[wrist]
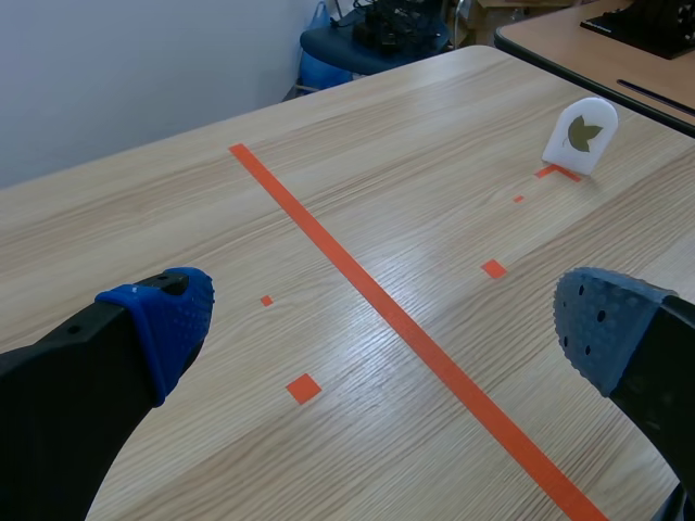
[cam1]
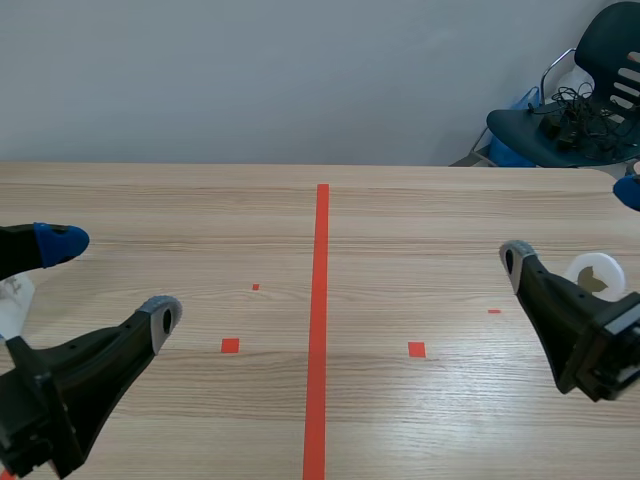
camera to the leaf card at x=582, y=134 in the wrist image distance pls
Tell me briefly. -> I'd estimate 19.6 inches.
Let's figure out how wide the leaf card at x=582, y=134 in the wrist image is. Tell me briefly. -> About 2.5 inches.
